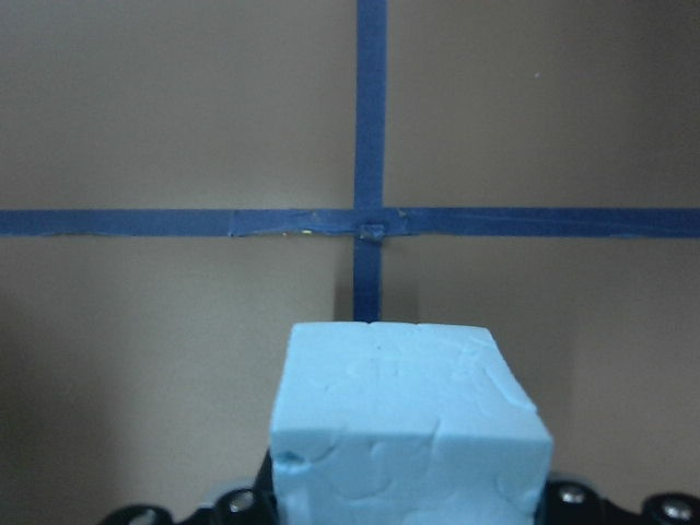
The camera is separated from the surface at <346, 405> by 0.118 meters.
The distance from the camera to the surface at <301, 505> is 0.113 meters.
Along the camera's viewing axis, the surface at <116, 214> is 0.188 meters out.
